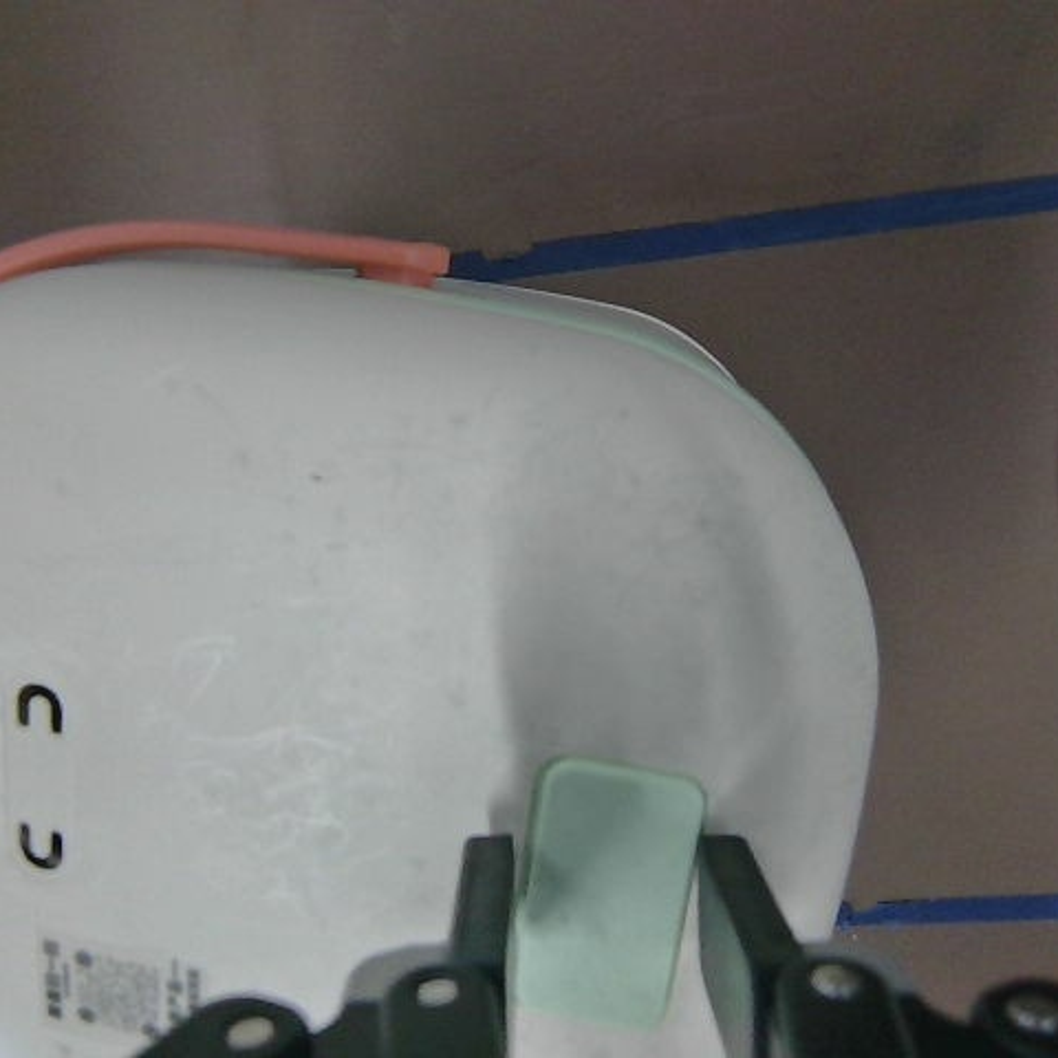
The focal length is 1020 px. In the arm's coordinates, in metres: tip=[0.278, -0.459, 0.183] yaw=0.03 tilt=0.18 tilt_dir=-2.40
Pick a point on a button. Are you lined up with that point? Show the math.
Button: pixel (605, 856)
Spot straight below the gripper: (607, 902)
Offset right in the image ≈ 0.000 m
Offset up in the image ≈ 0.009 m
Image right, in the arm's axes = (cos(yaw), sin(yaw)) = (cos(0.03), sin(0.03)) = (1.000, 0.030)
Image up, in the arm's axes = (-sin(yaw), cos(yaw)) = (-0.030, 1.000)
Move = offset right · image right + offset up · image up = 0.000 · (1.000, 0.030) + 0.009 · (-0.030, 1.000) = (0.000, 0.009) m
Goal = tip + move = (0.278, -0.459) + (0.000, 0.009) = (0.278, -0.450) m
Length of the move = √(0.000² + 0.009²) = 0.009 m
Lined up (within 0.02 m)? 0.009 < 0.02, so yes
